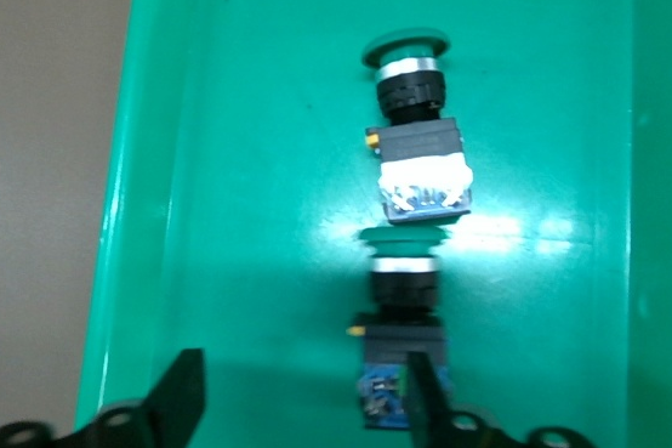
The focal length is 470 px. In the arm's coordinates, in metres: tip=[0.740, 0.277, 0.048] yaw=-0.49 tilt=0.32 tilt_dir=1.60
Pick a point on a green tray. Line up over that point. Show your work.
Green tray: pixel (574, 15)
Going straight down, the gripper lands at: (332, 351)
Error right in the picture ~ 0.117 m
Error up in the picture ~ 0.151 m
Picture right, in the arm's axes = (cos(yaw), sin(yaw)) = (cos(-0.49), sin(-0.49)) = (0.882, -0.471)
Picture up, in the arm's axes = (-sin(yaw), cos(yaw)) = (0.471, 0.882)
Move = error right * picture right + error up * picture up = 0.117 * (0.882, -0.471) + 0.151 * (0.471, 0.882) = (0.174, 0.078) m
Goal = tip + move = (0.740, 0.277) + (0.174, 0.078) = (0.914, 0.355) m
Length of the move = sqrt(0.174**2 + 0.078**2) = 0.191 m
Lined up already (within 0.02 m)? 0.191 >= 0.02, so no
